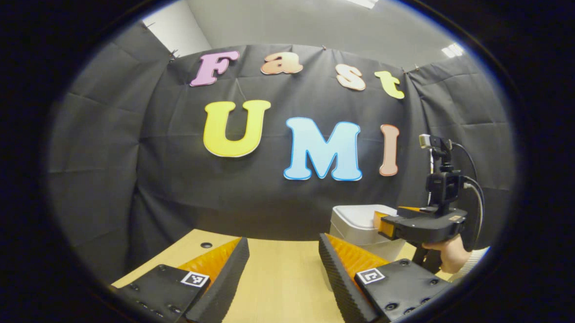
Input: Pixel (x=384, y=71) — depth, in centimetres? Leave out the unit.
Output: 87.8
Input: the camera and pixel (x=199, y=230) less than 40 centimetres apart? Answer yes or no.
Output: no
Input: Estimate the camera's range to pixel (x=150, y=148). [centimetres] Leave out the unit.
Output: 69.8
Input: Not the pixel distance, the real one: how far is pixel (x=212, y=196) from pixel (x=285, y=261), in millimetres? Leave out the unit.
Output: 496
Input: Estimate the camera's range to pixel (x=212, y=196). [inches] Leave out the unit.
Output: 27.8
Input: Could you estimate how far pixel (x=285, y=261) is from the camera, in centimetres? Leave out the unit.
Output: 53.4
